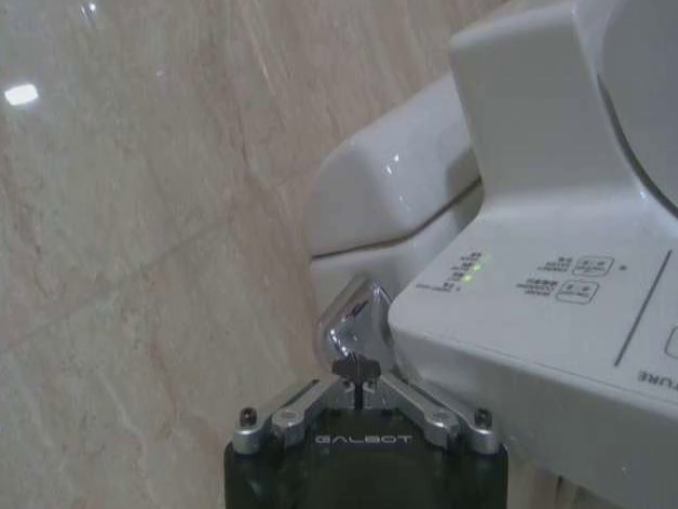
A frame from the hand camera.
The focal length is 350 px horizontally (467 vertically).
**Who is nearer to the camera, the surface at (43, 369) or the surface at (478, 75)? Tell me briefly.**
The surface at (478, 75), I think.

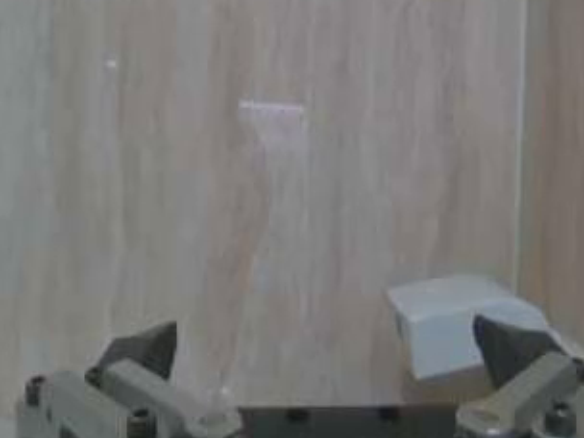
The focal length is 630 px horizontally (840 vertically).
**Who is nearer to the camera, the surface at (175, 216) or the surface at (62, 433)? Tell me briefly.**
The surface at (62, 433), I think.

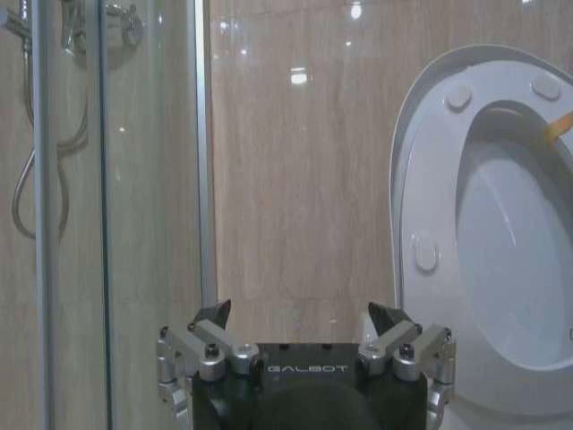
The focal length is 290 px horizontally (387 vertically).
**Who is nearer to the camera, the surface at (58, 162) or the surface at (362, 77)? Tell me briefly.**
The surface at (58, 162), I think.

